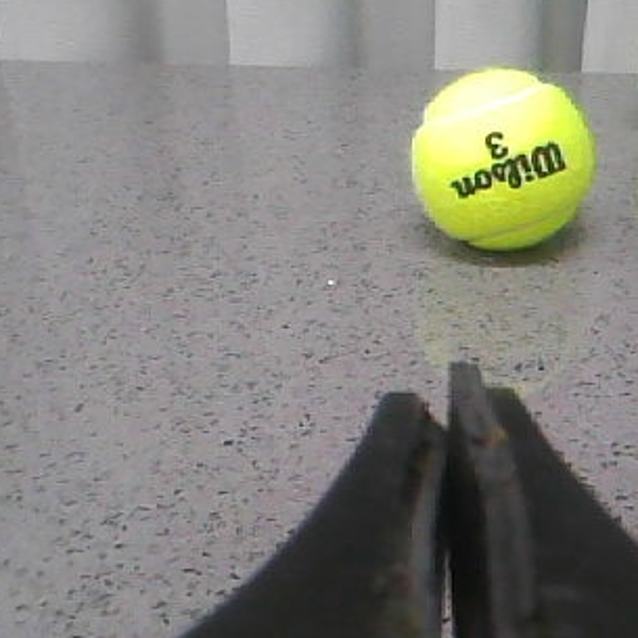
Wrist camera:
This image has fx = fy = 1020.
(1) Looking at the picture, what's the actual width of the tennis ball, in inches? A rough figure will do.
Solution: The tennis ball has a width of 3 inches.
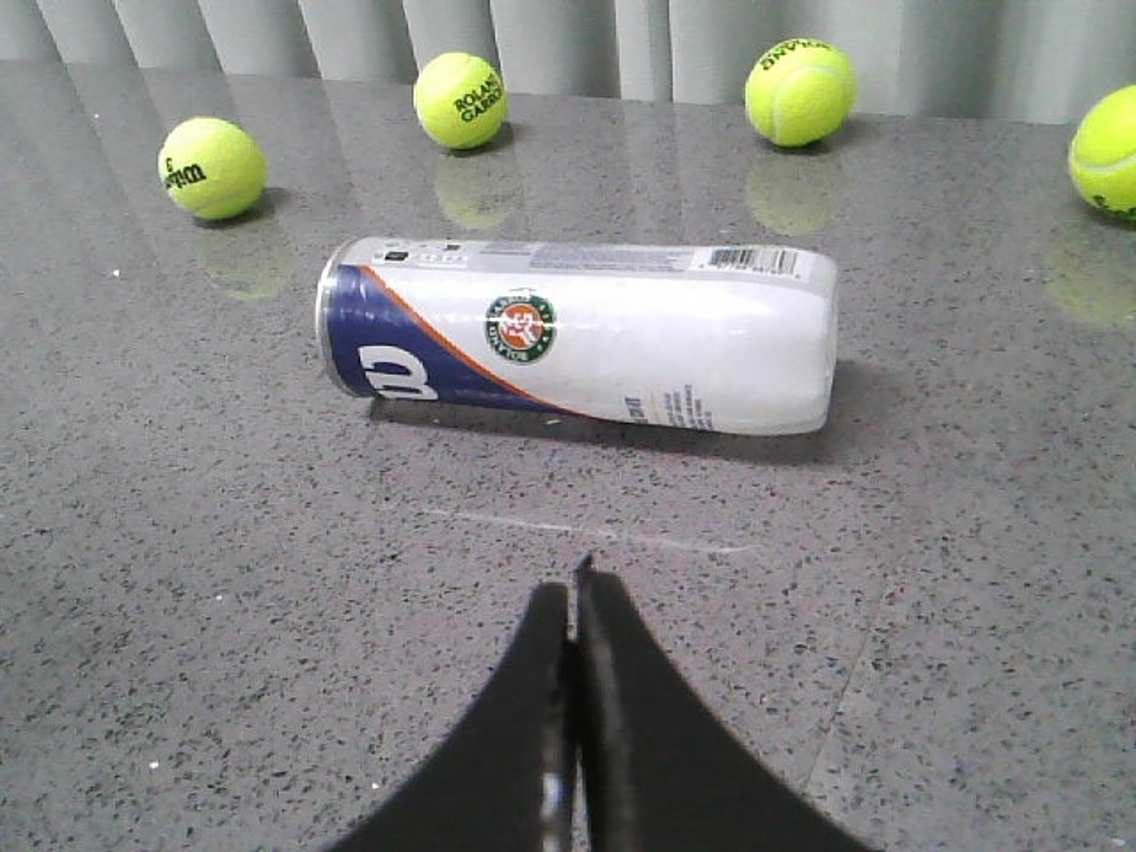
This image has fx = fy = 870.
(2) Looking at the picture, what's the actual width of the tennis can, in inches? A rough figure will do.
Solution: The tennis can has a width of 3 inches.
